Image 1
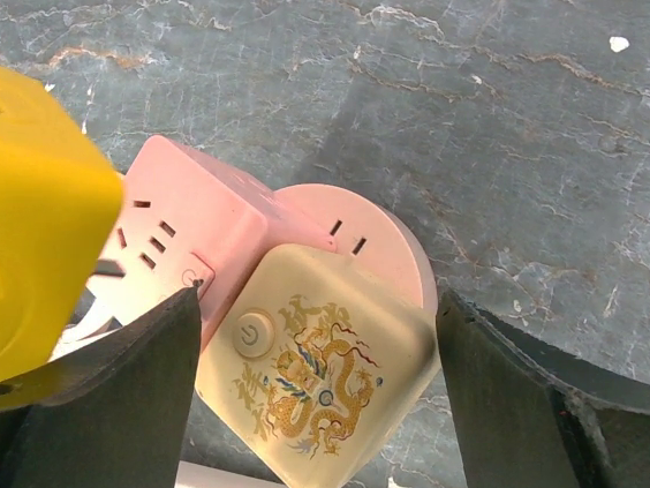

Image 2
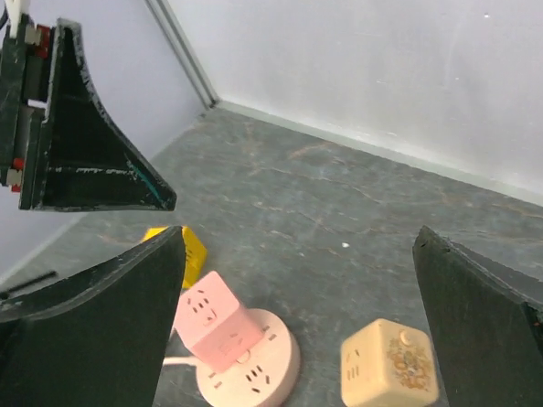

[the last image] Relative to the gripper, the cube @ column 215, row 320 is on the left.
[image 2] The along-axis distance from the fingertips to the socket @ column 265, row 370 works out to 0.019 m.
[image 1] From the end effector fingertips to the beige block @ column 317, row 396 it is 0.029 m.
